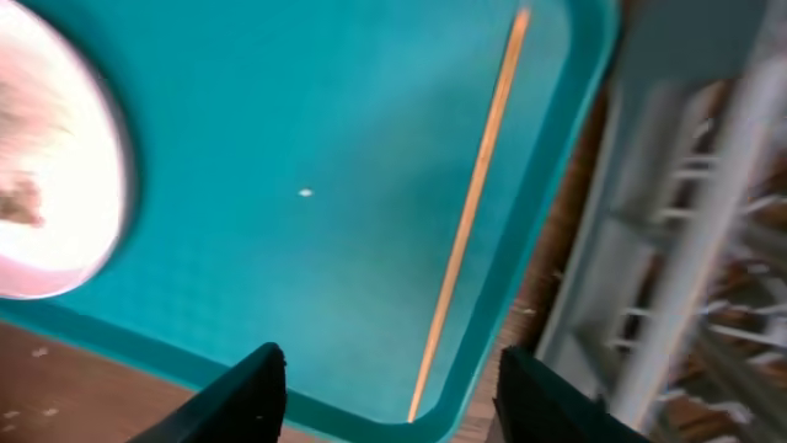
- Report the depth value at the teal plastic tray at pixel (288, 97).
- Approx. 8.5 inches
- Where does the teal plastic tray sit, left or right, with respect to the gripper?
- Left
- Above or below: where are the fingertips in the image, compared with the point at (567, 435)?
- Above
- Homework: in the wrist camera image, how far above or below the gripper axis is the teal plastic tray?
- 1.6 inches up
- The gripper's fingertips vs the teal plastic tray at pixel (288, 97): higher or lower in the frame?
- Lower
